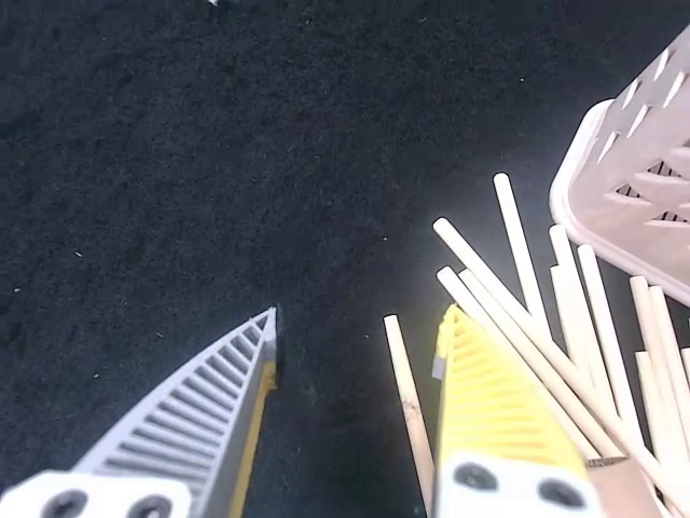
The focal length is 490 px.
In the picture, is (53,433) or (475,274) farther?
(475,274)

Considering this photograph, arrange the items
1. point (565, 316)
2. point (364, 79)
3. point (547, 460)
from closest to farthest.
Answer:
point (547, 460)
point (565, 316)
point (364, 79)

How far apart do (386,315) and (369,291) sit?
1.1 centimetres

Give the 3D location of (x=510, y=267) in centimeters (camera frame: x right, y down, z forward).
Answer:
(7.0, 0.6, 19.2)

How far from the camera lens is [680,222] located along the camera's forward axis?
16.2cm

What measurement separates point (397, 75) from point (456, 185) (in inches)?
2.31

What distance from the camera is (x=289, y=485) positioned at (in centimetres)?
15.8

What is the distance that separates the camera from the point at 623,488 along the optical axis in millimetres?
132

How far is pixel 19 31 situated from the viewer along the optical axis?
208 mm

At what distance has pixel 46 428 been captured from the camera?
0.157 metres

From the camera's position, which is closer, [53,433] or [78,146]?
[53,433]

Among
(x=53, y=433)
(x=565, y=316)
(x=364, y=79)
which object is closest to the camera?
(x=53, y=433)

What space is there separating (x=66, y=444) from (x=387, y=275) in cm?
12.1

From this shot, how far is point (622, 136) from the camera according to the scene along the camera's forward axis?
0.171 meters

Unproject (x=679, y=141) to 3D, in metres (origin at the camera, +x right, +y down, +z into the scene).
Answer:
(0.100, -0.032, 0.142)

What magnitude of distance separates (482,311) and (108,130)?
0.162 metres

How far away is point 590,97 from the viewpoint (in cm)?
22.4

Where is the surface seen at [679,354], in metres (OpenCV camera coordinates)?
(0.132, 0.038, 0.186)

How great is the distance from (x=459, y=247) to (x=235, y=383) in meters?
0.115

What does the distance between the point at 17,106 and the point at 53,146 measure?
24mm

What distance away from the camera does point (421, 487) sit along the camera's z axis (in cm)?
16.1

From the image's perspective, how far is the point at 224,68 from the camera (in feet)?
0.695
